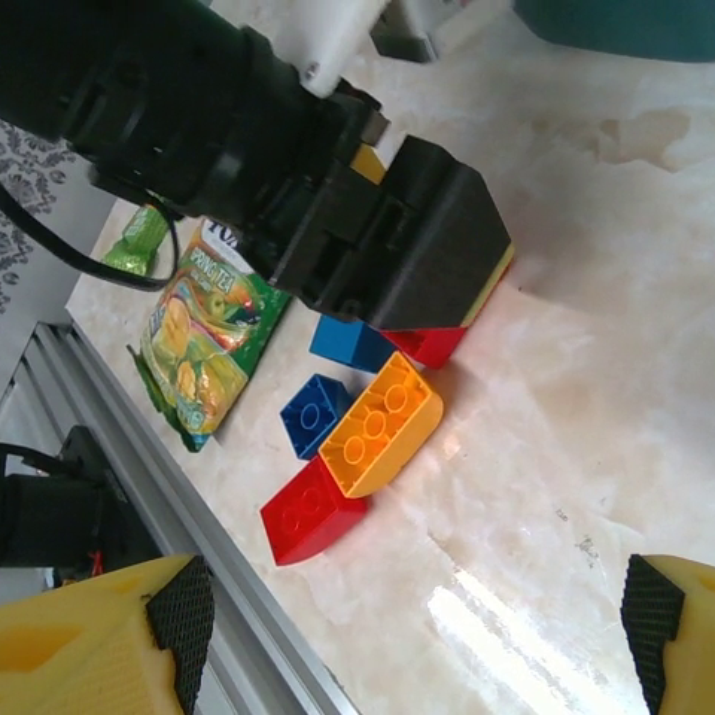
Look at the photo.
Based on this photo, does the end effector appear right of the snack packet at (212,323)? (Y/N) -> Y
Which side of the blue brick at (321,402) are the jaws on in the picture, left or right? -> right
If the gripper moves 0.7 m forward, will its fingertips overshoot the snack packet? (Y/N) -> Y
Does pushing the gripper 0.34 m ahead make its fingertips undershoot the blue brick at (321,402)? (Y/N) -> N
